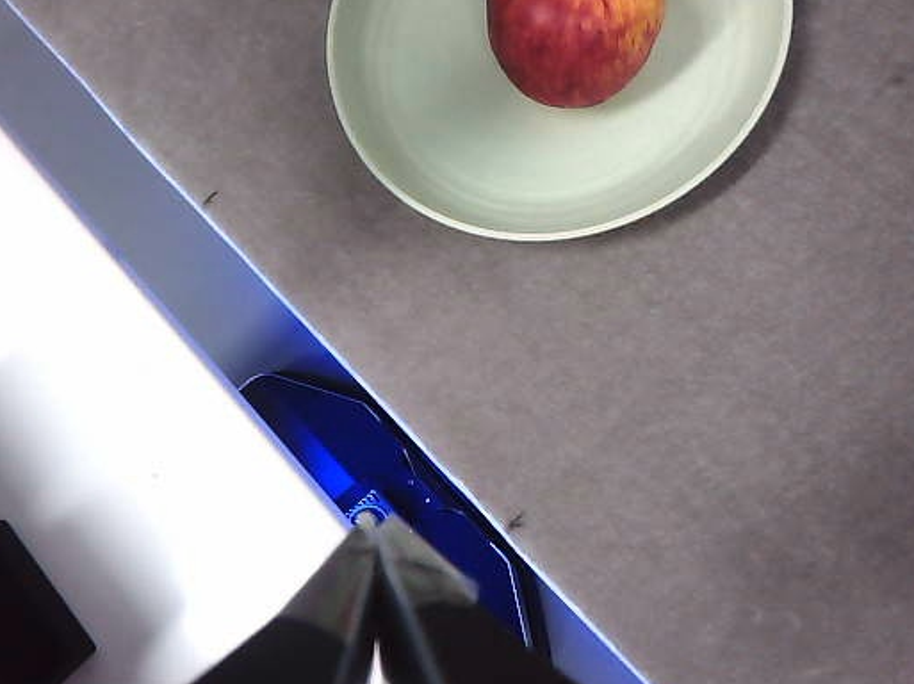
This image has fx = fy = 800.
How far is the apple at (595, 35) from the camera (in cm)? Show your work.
Physical size ≈ 6.7 cm
Endpoints: (489, 35), (658, 35)
Apparent size = 658 - 489 = 169 px
Depth = focal length · physical size / apparent size = 800 · 6.7 / 169 = 31.7 cm
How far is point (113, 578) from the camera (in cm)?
39.6
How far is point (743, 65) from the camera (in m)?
0.348
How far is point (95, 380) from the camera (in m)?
0.411
